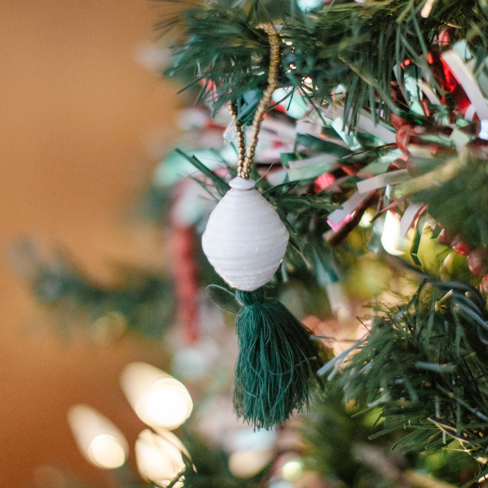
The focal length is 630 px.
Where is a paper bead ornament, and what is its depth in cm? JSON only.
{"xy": [248, 269], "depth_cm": 20.4}
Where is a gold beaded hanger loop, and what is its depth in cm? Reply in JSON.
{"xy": [262, 105], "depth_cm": 19.6}
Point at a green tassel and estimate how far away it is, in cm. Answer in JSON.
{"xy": [273, 362], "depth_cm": 21.5}
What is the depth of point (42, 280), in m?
0.314
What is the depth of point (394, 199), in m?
0.217
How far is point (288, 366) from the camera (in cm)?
21.7
